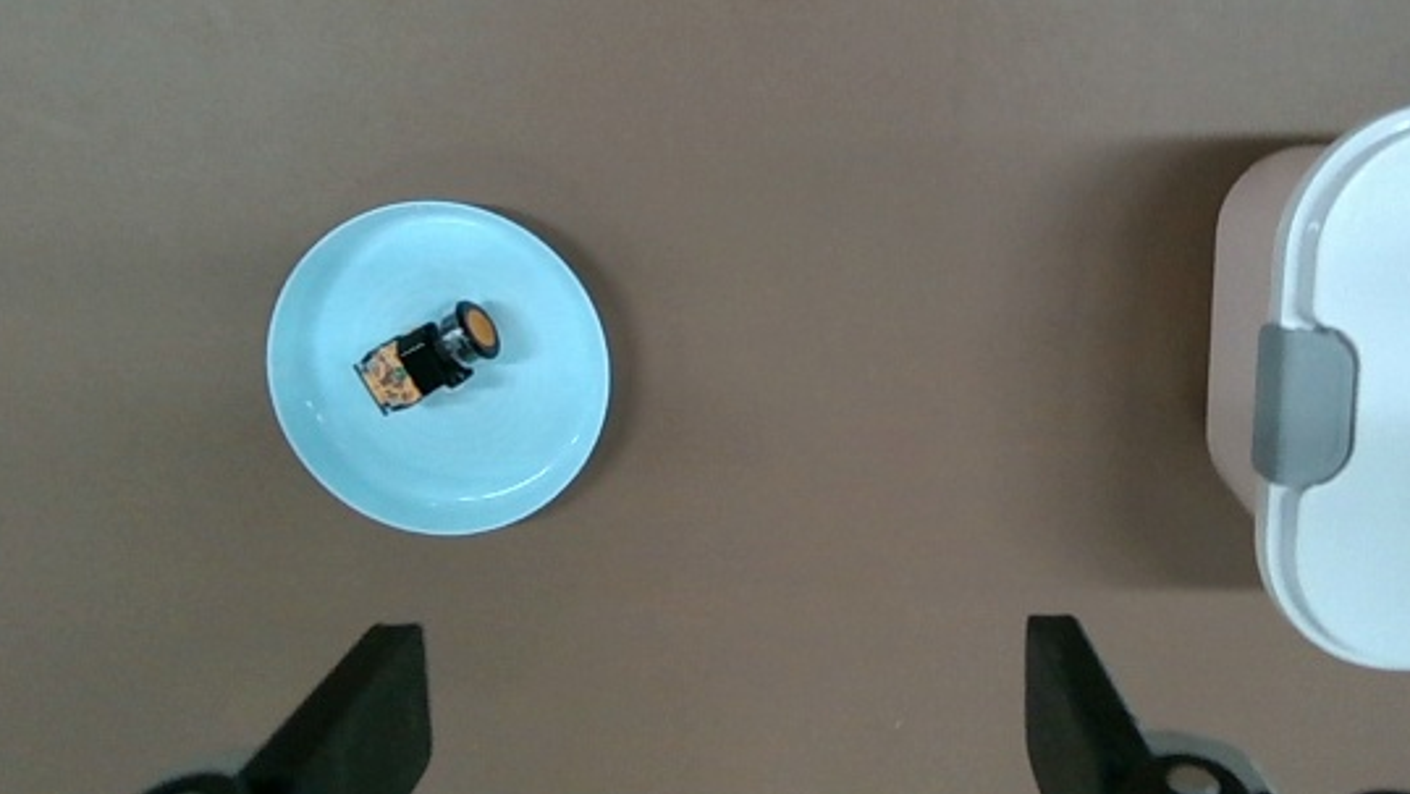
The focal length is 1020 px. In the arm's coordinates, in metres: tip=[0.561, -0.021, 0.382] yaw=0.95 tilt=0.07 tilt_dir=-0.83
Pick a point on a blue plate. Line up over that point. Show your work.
Blue plate: at (483, 454)
Going straight down, the gripper lands at: (789, 256)
Gap right in the picture ~ -0.173 m
Gap up in the picture ~ -0.109 m
Picture right, in the arm's axes = (cos(yaw), sin(yaw)) = (cos(0.95), sin(0.95)) = (0.582, 0.813)
Picture up, in the arm's axes = (-sin(yaw), cos(yaw)) = (-0.813, 0.582)
Move = gap right * picture right + gap up * picture up = -0.173 * (0.582, 0.813) + (-0.109) * (-0.813, 0.582) = (-0.012, -0.204) m
Goal = tip + move = (0.561, -0.021) + (-0.012, -0.204) = (0.549, -0.225) m
Length of the move = sqrt((-0.012)**2 + (-0.204)**2) = 0.204 m
Lined up already (within 0.02 m)? 0.204 >= 0.02, so no
